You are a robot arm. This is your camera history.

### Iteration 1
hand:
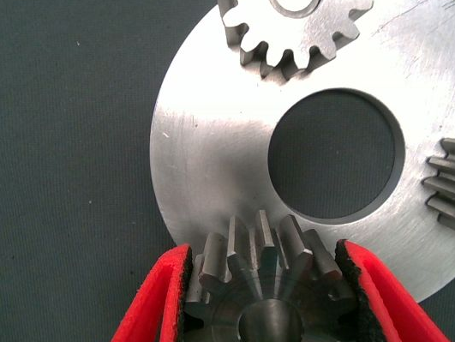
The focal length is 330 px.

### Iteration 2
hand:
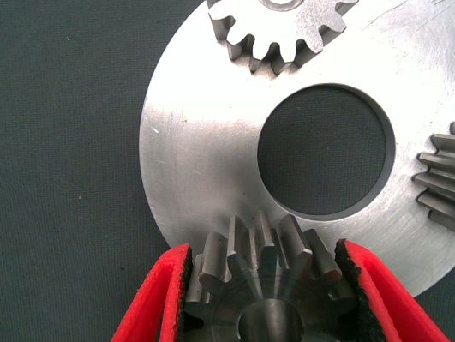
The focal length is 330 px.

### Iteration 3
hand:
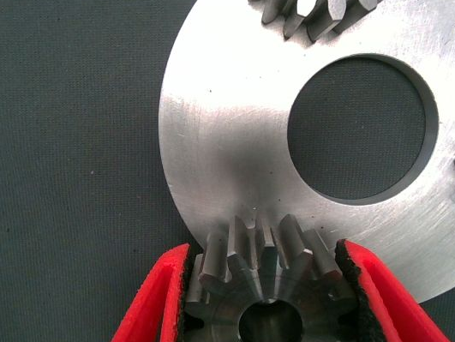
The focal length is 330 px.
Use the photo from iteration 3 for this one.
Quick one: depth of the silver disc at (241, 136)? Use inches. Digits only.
4.4
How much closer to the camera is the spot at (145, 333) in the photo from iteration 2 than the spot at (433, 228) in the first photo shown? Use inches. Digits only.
2.1
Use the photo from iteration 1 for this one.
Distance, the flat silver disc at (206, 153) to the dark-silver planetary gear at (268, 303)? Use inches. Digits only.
2.3
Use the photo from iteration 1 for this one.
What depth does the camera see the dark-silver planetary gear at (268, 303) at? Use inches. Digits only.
3.1
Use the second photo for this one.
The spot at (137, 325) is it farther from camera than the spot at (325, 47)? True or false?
false
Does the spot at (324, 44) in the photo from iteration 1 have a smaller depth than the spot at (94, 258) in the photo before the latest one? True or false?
true
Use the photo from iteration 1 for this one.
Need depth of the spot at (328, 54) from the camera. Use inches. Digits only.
3.5
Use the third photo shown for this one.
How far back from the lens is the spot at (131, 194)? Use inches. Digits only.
4.8
